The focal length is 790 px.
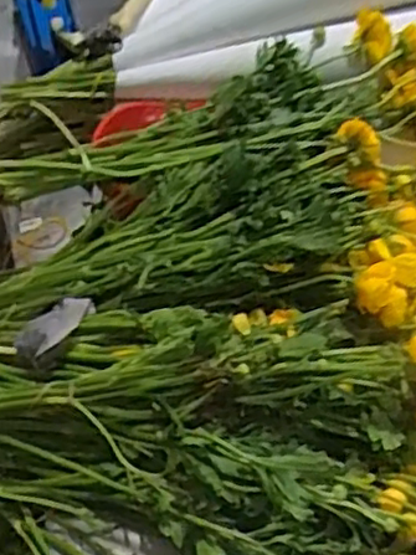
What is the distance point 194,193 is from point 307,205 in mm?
103

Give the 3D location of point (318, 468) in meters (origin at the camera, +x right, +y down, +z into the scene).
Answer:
(0.079, 0.136, 0.550)

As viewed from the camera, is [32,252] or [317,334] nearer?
[317,334]

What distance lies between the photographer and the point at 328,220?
24.84 inches

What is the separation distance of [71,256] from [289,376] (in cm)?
26.0

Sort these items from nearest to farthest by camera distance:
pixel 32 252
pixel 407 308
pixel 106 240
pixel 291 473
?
pixel 291 473 → pixel 407 308 → pixel 106 240 → pixel 32 252

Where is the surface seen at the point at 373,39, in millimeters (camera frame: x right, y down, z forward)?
(155, -221, 761)

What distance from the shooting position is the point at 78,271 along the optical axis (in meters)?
0.695

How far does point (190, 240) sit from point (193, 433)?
17.8cm

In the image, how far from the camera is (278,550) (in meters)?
0.550

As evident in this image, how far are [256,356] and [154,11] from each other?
0.521m

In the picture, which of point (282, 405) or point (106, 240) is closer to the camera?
point (282, 405)

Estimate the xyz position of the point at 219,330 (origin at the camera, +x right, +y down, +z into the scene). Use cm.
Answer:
(0.8, 4.0, 58.0)

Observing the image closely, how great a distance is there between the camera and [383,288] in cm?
57.9

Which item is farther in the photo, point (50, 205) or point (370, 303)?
point (50, 205)

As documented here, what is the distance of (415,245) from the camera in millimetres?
622

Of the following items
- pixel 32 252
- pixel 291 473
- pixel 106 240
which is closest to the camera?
pixel 291 473

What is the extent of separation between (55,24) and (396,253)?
56.6 centimetres

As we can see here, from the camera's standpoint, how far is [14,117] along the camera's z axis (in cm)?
87.3

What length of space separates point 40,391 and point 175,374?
0.108 metres

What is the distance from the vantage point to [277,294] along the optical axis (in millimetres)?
631

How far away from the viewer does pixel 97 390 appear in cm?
59.6

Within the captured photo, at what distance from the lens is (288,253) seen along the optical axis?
0.622m
